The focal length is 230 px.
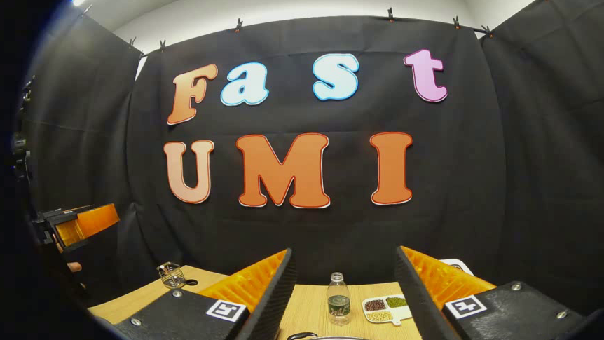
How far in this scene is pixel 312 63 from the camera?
2.700 feet

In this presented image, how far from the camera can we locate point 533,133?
0.514 m

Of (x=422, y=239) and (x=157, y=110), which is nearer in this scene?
(x=422, y=239)

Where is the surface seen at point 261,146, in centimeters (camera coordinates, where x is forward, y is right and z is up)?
(81.9, -15.1, 9.7)

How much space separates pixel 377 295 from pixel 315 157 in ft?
1.972

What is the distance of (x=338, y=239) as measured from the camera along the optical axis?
31.69 inches

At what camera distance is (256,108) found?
83.7 cm

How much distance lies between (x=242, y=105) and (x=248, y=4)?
106.7 cm

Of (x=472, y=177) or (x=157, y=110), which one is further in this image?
(x=157, y=110)

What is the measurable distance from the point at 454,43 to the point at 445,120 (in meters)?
0.520

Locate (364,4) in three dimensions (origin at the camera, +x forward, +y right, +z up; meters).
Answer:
(1.030, 0.343, 1.211)

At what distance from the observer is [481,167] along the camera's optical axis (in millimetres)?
693

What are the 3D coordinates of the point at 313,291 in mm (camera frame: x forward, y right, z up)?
(705, 20, -500)

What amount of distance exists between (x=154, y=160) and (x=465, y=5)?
244.4 centimetres

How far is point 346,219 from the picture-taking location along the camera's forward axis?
79.7 centimetres

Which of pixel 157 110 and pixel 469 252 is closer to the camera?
pixel 469 252

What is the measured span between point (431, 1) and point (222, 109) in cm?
165.3

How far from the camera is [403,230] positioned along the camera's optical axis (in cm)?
76.2

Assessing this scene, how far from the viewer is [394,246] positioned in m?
0.769

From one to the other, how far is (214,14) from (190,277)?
1.807 m

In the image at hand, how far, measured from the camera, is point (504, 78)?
2.084ft
